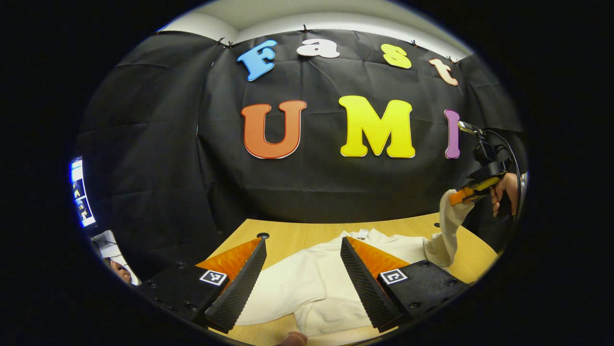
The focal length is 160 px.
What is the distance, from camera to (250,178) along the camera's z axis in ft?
2.31

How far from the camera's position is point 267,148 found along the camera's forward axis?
66.8 cm

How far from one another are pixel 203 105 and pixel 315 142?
670 millimetres

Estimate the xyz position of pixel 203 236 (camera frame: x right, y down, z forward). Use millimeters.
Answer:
(-600, 403, 685)

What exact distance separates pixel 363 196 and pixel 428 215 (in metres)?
0.45

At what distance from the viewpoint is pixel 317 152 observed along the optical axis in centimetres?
63.1

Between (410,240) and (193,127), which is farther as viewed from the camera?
(193,127)

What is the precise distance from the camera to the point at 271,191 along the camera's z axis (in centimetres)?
69.8

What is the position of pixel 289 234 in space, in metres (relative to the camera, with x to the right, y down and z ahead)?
(-0.071, 0.276, 0.590)

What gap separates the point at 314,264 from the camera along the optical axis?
0.38 meters

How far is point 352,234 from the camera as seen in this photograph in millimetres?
558

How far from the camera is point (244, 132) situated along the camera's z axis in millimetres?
677

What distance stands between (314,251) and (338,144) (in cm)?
46.8

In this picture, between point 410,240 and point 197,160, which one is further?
point 197,160

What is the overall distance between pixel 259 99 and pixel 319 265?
82.7 cm

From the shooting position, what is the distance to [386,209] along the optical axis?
0.64 metres

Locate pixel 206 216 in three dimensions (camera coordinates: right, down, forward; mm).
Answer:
(-577, 267, 726)

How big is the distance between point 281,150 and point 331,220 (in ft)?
1.41

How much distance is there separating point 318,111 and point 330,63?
0.33 m

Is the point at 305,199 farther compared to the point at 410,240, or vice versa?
the point at 305,199

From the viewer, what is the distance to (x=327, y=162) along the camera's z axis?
0.63 metres
